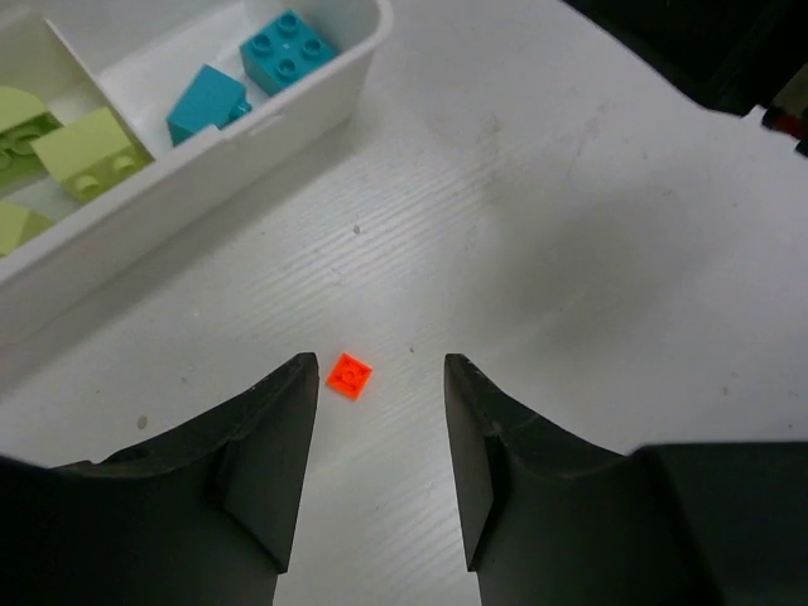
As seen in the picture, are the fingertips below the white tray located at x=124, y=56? Yes.
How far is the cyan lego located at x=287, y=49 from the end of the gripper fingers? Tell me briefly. The cyan lego located at x=287, y=49 is 6.4 in away.
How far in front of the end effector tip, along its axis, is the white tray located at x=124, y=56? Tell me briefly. The white tray: 6.1 in.
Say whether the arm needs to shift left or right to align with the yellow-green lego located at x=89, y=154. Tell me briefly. My answer: left.
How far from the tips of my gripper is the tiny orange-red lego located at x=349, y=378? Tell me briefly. 3.2 in away.
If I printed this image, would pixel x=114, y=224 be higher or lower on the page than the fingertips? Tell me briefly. Pixel x=114, y=224 is higher in the image.
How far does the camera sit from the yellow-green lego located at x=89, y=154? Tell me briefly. Its depth is about 7.5 in.
